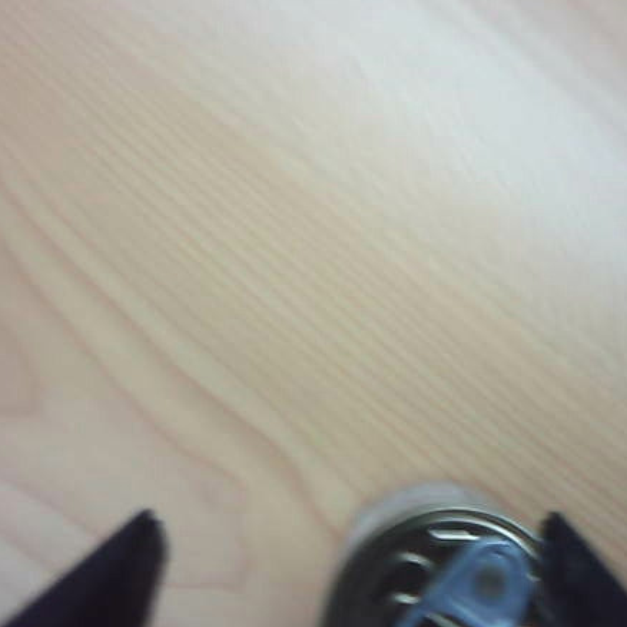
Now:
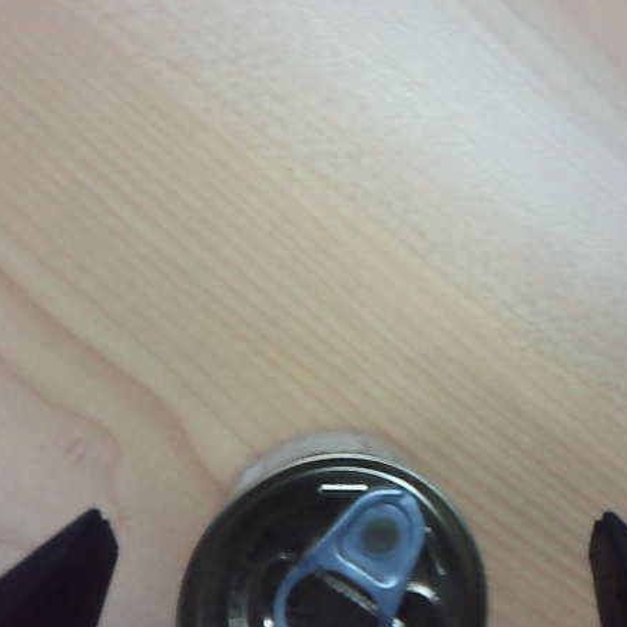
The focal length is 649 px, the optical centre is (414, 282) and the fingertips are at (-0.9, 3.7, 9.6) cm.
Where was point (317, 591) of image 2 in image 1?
out of view
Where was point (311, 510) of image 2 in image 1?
[420, 556]
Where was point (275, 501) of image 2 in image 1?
[391, 548]
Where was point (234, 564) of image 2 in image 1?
[359, 607]
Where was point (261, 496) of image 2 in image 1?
[381, 544]
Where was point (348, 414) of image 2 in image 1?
[446, 464]
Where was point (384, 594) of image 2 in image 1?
out of view
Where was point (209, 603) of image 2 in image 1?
out of view
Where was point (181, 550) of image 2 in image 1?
[308, 593]
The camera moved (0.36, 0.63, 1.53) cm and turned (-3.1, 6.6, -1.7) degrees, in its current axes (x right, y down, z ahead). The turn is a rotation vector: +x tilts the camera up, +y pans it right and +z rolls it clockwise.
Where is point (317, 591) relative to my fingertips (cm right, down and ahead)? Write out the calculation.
Match in image 1: out of view, so can't triangulate
Depth by eye ~ 11.2 cm
Right of the camera = (x - centre x) * depth / focal length = (317 - 414) * 11.2 / 649 = -1.7 cm
Down from the camera = (y - centre y) * depth / focal length = (591 - 282) * 11.2 / 649 = 5.3 cm
Offset = (right, down, depth) - fingertips = (-1.7, 5.3, 11.2) - (-0.9, 3.7, 9.6) = (-0.8, 1.6, 1.6) cm
Would closing now pinch that exact spot? no
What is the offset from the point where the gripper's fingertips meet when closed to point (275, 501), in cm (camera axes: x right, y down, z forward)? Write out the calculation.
Match in image 1: (391, 548)
Lens distortion: small
Without the rotation = (391, 548) rotated by (3.1, -6.6, 1.7) degrees = (309, 509)
Parallax in x = 309 - 275 = 34 px
Pixels from centre = 309 - 414 = -105 px
Depth = (focal length * move right - pixels from centre * move ahead) / parallax = (649 * 0.36 - (-105) * 1.53) / 34 = (233.64 - (-160.65)) / 34 = 394.29 / 34 = 11.6 cm
Right of the camera = (x - centre x) * depth / focal length = (275 - 414) * 11.6 / 649 = -2.5 cm
Down from the camera = (y - centre y) * depth / focal length = (501 - 282) * 11.6 / 649 = 3.9 cm
Offset = (right, down, depth) - fingertips = (-2.5, 3.9, 11.6) - (-0.9, 3.7, 9.6) = (-1.6, 0.2, 2.0) cm
Would closing now pinch that exact spot? no
